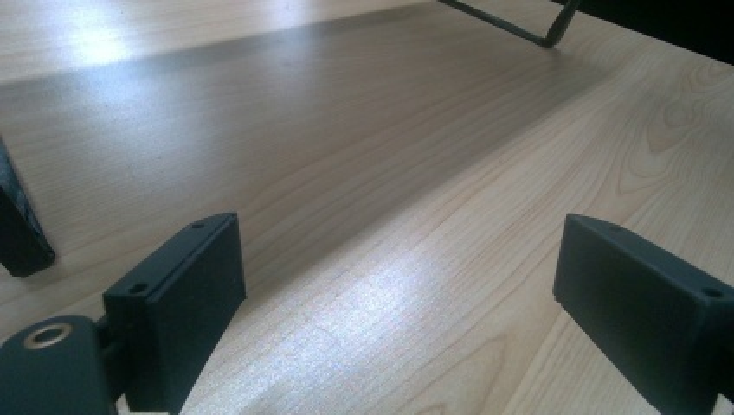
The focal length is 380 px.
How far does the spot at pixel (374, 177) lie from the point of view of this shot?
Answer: 211 mm
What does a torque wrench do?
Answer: It tightens a bolt or nut to a chosen torque.
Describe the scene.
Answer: A light wood-grain surface fills most of the view, with bright reflections and a broad shadow across it. Two dark gripper fingers reach in from the lower left and lower right. Parts of a thin dark frame or legs show at the left edge and the top.
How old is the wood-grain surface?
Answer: Can't tell from the photo.
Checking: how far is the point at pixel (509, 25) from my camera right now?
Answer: 412 mm
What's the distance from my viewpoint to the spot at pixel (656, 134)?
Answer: 287 mm
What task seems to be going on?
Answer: No clear task is visible; the open gripper is just over a bare surface, holding nothing.
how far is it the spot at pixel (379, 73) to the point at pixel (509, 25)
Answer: 209 mm
